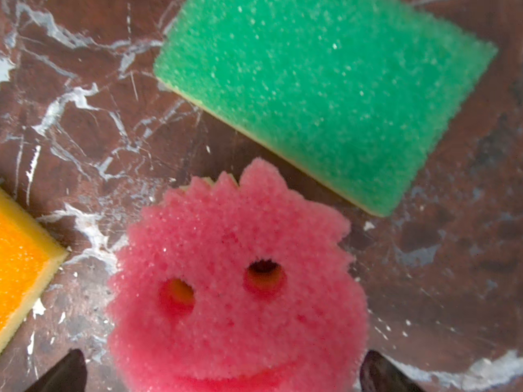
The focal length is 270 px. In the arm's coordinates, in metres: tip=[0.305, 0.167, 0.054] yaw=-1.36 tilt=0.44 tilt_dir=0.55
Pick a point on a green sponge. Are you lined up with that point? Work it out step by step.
Green sponge: at (320, 74)
Where the gripper would land: (226, 348)
Offset right in the picture ≈ 0.034 m
Offset up in the picture ≈ 0.099 m
Picture right, in the arm's axes = (cos(yaw), sin(yaw)) = (cos(-1.36), sin(-1.36)) = (0.209, -0.978)
Picture up, in the arm's axes = (-sin(yaw), cos(yaw)) = (0.978, 0.209)
Move = offset right × picture right + offset up × picture up = 0.034 × (0.209, -0.978) + 0.099 × (0.978, 0.209) = (0.104, -0.013) m
New position = tip + move = (0.305, 0.167) + (0.104, -0.013) = (0.409, 0.154) m
Distance to move = √(0.104² + (-0.013)²) = 0.105 m
Lined up (within 0.02 m)? 0.105 ≥ 0.02, so no
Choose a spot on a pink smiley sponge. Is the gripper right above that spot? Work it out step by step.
Pink smiley sponge: at (236, 297)
Where the gripper would land: (226, 348)
Offset right in the picture ≈ 0.004 m
Offset up in the picture ≈ 0.019 m
Picture right, in the arm's axes = (cos(yaw), sin(yaw)) = (cos(-1.36), sin(-1.36)) = (0.209, -0.978)
Picture up, in the arm's axes = (-sin(yaw), cos(yaw)) = (0.978, 0.209)
Move = offset right × picture right + offset up × picture up = 0.004 × (0.209, -0.978) + 0.019 × (0.978, 0.209) = (0.019, 0.000) m
New position = tip + move = (0.305, 0.167) + (0.019, 0.000) = (0.324, 0.167) m
Distance to move = √(0.019² + 0.000²) = 0.019 m
Lined up (within 0.02 m)? 0.019 < 0.02, so yes
